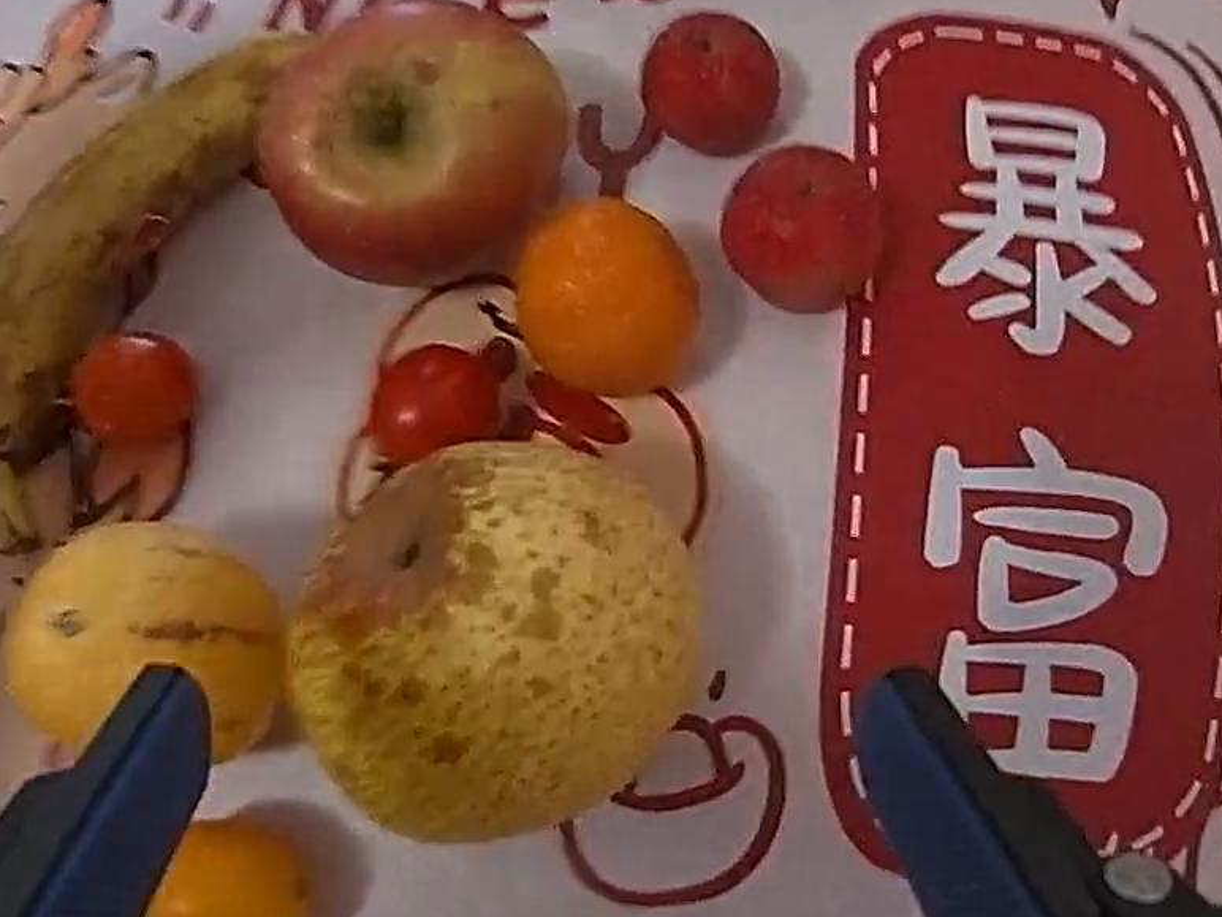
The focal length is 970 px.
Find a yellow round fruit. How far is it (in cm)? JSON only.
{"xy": [491, 650], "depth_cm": 13.1}
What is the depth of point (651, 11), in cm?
23.9
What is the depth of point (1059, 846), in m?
0.076
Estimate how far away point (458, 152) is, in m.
0.178
